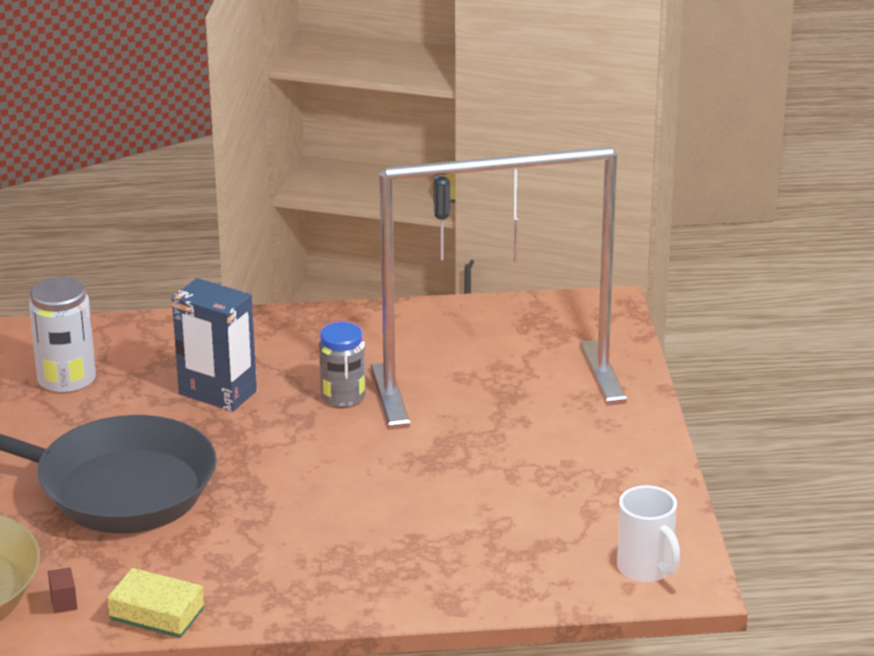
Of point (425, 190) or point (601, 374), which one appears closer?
point (601, 374)

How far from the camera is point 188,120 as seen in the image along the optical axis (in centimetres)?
583.8

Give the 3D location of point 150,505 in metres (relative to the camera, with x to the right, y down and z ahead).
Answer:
(-0.383, 0.237, 3.137)

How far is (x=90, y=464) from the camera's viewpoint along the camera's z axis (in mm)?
3219

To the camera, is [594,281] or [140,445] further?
[594,281]

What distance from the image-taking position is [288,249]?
4.161 metres

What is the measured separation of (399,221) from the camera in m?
4.199

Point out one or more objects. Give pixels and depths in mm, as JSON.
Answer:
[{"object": "pan", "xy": [123, 471], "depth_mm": 3204}, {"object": "jar", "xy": [341, 364], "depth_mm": 3299}]

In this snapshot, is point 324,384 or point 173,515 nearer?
point 173,515

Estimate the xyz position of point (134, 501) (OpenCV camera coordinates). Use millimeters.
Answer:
(-406, 233, 3144)

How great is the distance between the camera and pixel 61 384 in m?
3.366

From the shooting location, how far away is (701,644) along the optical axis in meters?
4.174

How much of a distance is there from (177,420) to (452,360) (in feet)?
1.457

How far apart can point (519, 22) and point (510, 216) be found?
13.90 inches

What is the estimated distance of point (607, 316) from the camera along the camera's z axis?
335.2cm

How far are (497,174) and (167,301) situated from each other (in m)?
1.506

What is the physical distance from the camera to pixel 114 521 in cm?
305.9

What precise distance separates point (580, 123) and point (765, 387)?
4.166 feet
